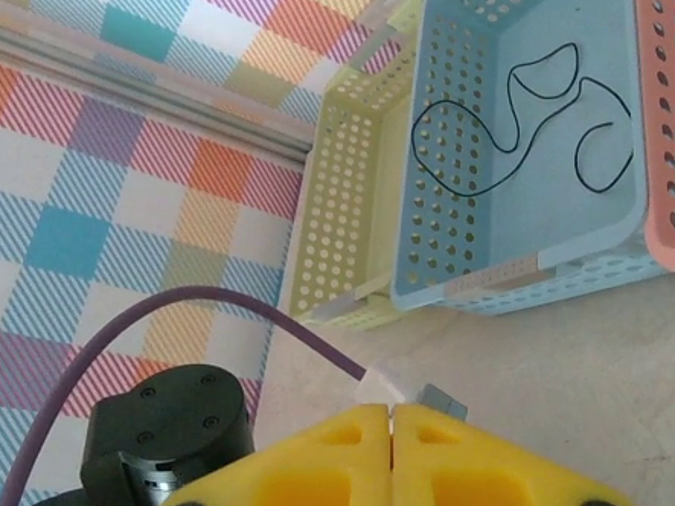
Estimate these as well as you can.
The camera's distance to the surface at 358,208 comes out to 668mm.
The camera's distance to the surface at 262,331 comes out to 941mm.
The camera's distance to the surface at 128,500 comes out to 262mm.
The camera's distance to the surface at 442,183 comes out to 438mm.
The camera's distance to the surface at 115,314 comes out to 851mm.
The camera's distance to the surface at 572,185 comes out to 400mm.
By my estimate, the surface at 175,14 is 745mm from the camera.
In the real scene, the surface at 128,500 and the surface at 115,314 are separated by 628mm, point to point.
